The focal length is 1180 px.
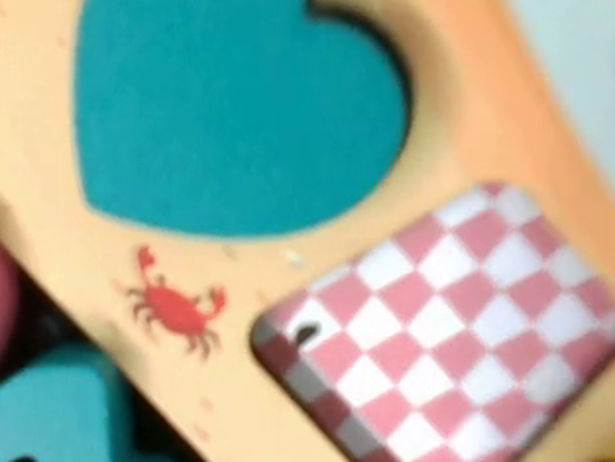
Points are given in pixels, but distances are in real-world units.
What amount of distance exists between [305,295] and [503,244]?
0.076ft

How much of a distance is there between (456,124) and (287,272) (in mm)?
25

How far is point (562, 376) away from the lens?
0.454 feet

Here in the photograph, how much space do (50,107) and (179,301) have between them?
0.086 ft

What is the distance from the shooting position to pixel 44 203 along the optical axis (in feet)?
0.438

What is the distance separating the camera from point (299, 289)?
138 mm

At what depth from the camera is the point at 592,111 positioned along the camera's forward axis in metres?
0.127

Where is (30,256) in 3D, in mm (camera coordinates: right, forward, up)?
(-32, 135, -3)

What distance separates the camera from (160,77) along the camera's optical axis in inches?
4.85

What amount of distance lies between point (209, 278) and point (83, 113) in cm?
2.4

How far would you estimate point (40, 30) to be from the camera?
12.8 cm

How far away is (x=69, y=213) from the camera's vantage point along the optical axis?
0.438 feet

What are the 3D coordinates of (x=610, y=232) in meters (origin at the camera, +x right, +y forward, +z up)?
(0.032, 0.130, 0.000)

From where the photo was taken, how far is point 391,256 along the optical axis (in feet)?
0.448

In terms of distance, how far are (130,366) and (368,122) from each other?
4.1 centimetres

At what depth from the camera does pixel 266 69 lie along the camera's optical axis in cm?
12.2

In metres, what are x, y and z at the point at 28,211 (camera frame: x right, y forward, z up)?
(-0.032, 0.134, 0.002)
